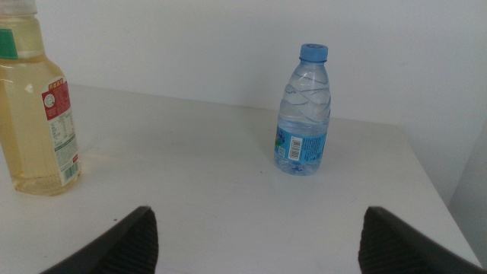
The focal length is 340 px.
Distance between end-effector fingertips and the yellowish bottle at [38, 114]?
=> Around 30.3 centimeters, I'd say.
